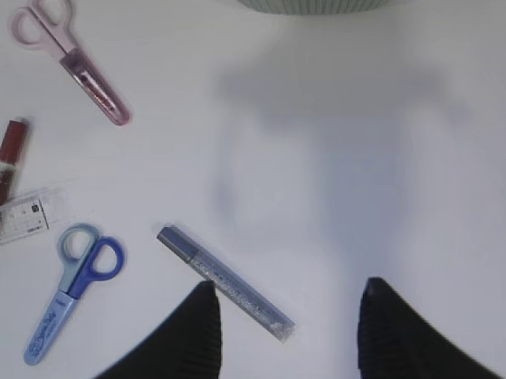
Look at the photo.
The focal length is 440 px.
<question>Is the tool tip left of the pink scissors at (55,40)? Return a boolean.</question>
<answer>false</answer>
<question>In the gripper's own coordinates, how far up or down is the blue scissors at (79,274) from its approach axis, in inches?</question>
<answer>down: 5.1 inches</answer>
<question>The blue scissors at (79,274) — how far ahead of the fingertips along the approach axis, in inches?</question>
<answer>8.1 inches</answer>
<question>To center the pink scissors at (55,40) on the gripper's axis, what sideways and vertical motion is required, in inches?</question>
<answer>left: 7.0 inches, then up: 1.6 inches</answer>
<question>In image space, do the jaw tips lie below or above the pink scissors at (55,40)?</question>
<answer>below</answer>
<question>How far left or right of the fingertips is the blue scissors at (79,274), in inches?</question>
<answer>left: 6.4 inches</answer>
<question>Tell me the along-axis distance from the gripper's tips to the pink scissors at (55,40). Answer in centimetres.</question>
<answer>28.1 centimetres</answer>
